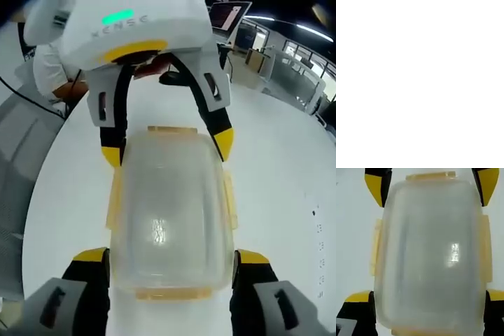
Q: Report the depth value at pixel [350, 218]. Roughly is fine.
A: Approximately 25 centimeters
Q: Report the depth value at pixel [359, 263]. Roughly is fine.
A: Approximately 22 centimeters
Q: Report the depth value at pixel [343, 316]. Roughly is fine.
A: Approximately 7 centimeters
